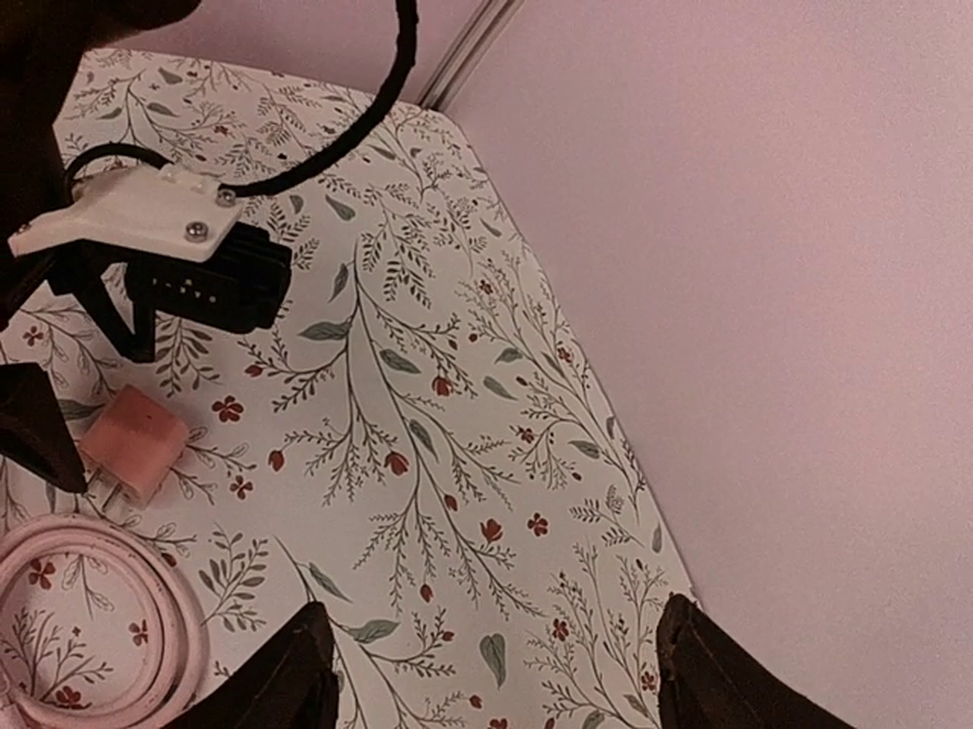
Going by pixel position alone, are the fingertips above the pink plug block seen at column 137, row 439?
No.
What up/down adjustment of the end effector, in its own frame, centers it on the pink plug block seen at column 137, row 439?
Down by 2.8cm.
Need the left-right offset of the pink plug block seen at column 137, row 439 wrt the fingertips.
Left by 16.1cm.
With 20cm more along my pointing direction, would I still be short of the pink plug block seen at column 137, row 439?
No.
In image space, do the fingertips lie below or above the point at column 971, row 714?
Above.
